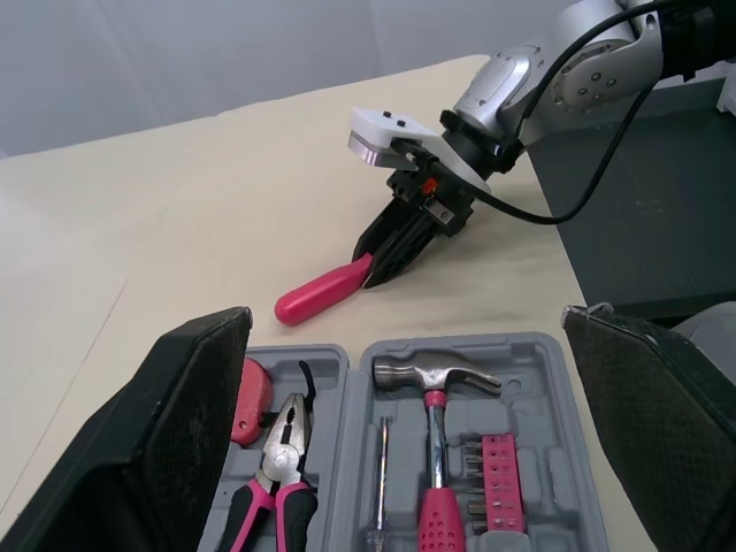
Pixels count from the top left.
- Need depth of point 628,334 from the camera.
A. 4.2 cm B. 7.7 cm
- B. 7.7 cm
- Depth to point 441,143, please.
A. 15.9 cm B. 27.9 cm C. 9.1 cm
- B. 27.9 cm
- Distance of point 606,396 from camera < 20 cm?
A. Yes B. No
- A. Yes
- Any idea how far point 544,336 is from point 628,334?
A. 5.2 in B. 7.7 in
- B. 7.7 in
